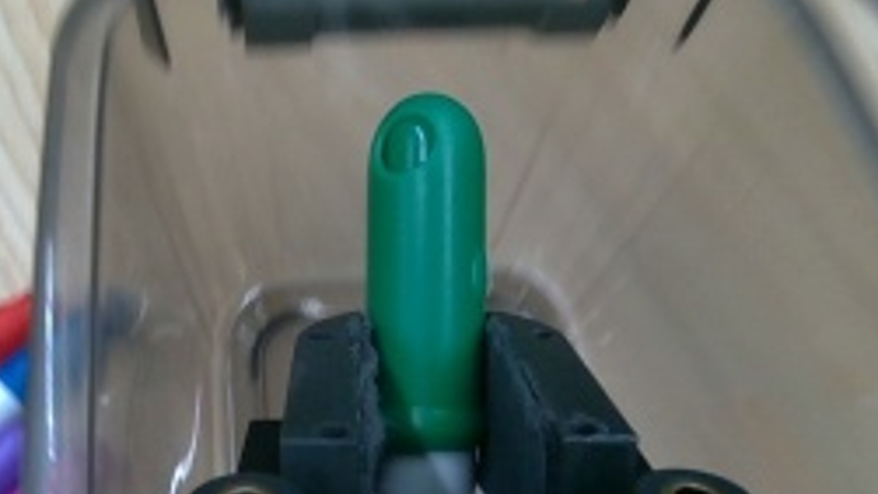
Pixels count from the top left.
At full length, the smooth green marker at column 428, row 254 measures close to 5 cm.
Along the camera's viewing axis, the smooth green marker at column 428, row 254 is 10 cm out.
